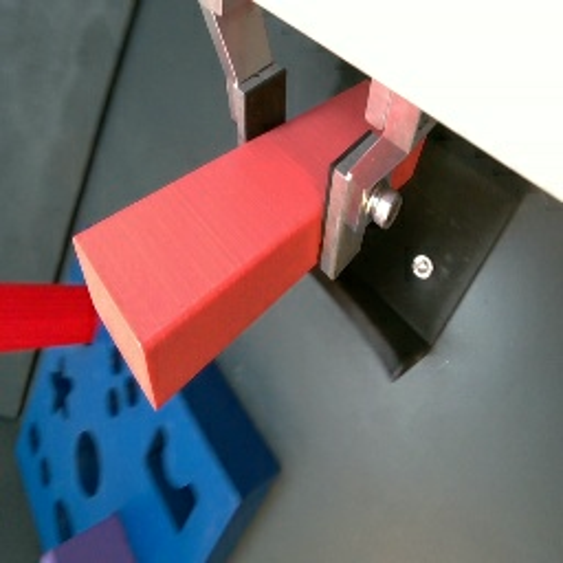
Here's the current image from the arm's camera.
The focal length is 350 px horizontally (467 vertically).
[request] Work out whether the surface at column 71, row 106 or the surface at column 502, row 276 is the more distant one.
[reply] The surface at column 71, row 106
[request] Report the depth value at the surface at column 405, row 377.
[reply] 20.5 centimeters
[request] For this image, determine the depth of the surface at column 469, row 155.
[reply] 18.2 centimeters
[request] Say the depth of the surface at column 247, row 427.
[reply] 25.8 centimeters
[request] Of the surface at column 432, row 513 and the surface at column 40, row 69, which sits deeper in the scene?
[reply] The surface at column 40, row 69
